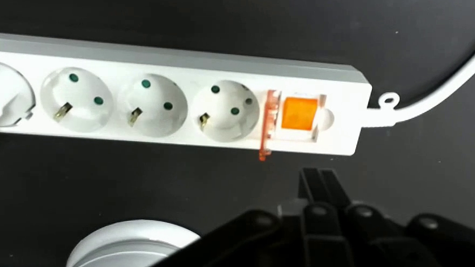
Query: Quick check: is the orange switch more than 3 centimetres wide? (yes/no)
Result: no
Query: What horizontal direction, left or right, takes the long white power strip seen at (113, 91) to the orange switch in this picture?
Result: right
